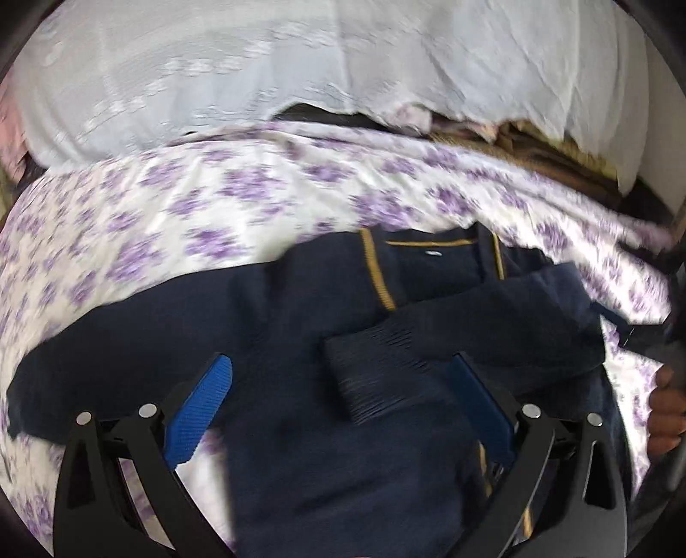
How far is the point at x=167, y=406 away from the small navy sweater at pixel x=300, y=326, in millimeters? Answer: Around 116 millimeters, point to point.
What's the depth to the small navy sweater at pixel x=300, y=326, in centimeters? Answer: Looks like 17.7 centimeters.
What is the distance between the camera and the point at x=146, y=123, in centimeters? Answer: The depth is 36.9 centimeters.
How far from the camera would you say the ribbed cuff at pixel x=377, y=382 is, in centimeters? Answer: About 15.4 centimeters.
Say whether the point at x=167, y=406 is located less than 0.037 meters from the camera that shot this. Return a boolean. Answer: False
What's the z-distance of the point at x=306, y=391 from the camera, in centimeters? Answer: The depth is 14.8 centimeters.
